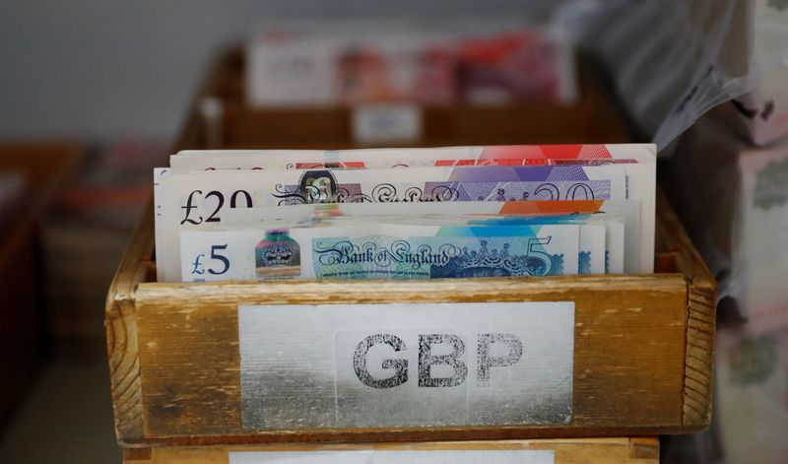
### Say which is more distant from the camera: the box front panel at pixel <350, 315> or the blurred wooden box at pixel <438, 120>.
The blurred wooden box is farther.

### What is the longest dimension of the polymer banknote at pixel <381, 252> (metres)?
It comes to about 0.121 m.

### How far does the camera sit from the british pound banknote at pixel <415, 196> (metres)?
That's 0.485 m.

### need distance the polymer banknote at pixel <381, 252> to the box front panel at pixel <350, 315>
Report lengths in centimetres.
It's about 2.4 cm.

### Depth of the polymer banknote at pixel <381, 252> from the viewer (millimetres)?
About 475 mm from the camera.

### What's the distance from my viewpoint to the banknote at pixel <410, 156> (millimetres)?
Maybe 491 mm.

